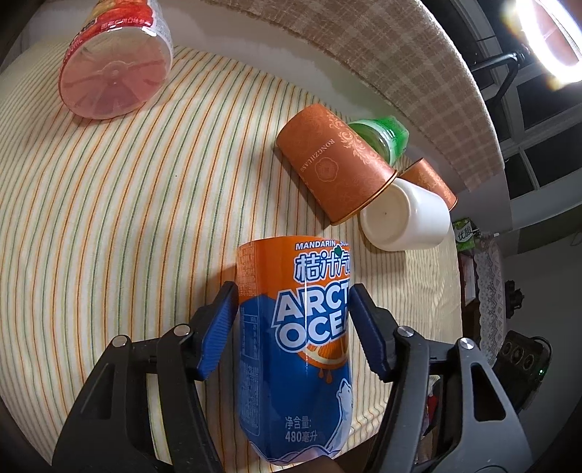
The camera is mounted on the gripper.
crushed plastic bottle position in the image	no crushed plastic bottle visible
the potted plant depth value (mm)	not in frame
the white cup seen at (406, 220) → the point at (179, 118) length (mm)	203
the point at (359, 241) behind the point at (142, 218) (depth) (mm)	103
